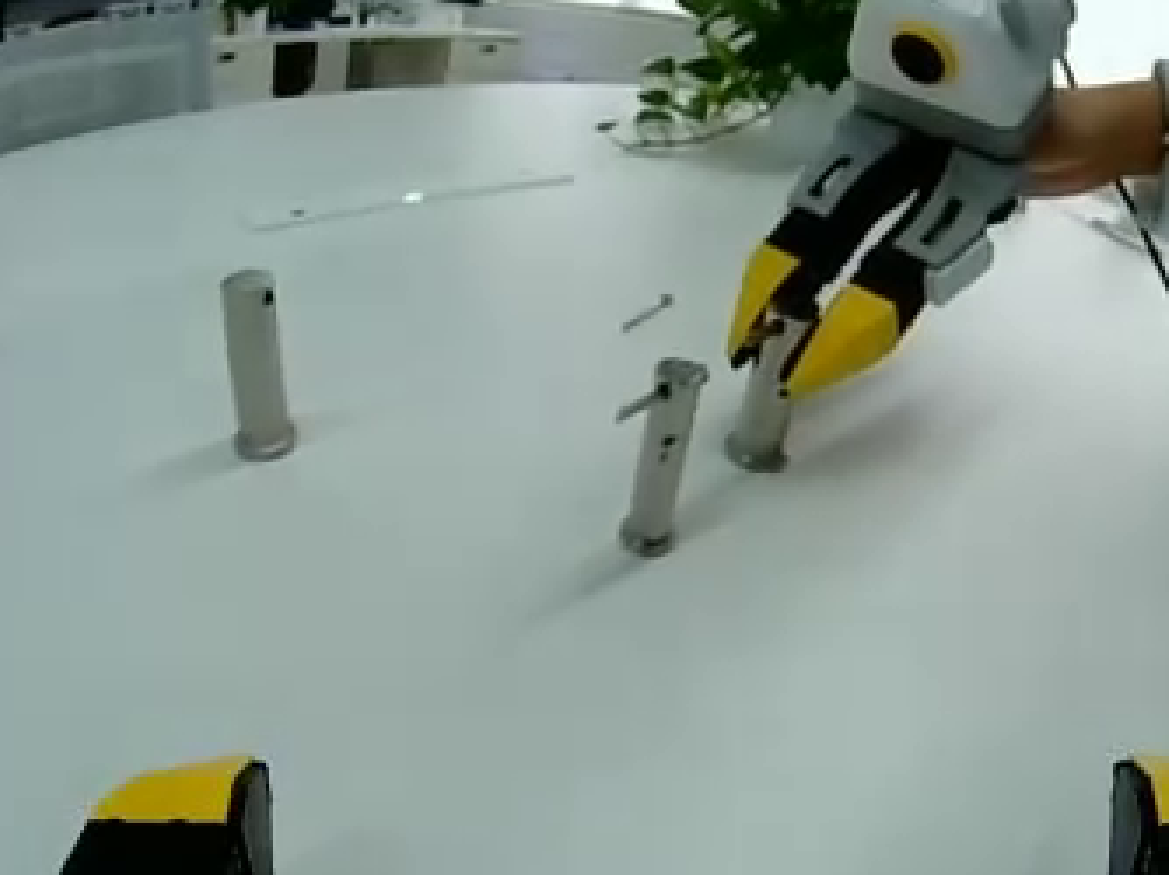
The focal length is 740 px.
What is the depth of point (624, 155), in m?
0.747
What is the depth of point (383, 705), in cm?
16.7
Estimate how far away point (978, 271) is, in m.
0.259
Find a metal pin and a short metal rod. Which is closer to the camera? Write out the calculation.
Metal pin: at (253, 295), depth ≈ 20.6 cm
Short metal rod: at (764, 414), depth ≈ 27.5 cm
Depths: 20.6 < 27.5
Closer: metal pin
